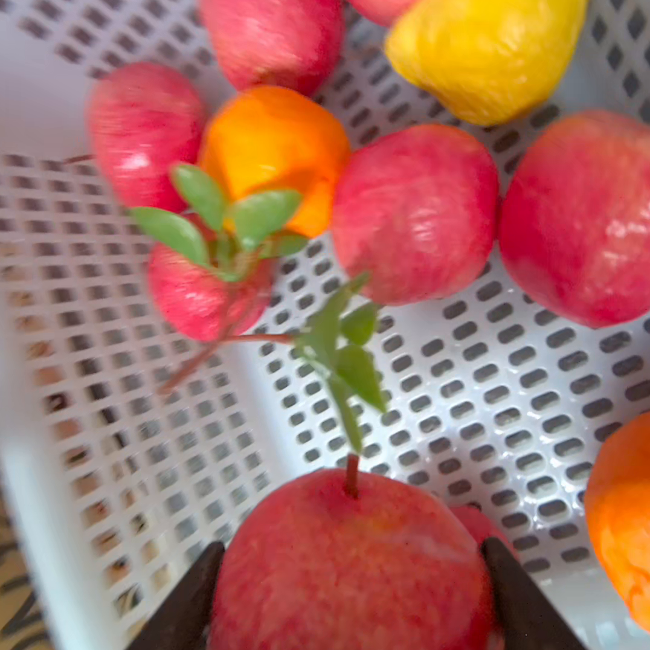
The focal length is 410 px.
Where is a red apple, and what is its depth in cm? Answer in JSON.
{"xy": [351, 609], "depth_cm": 6.5}
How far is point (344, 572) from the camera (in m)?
0.069
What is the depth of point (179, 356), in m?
0.199
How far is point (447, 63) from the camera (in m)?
0.132
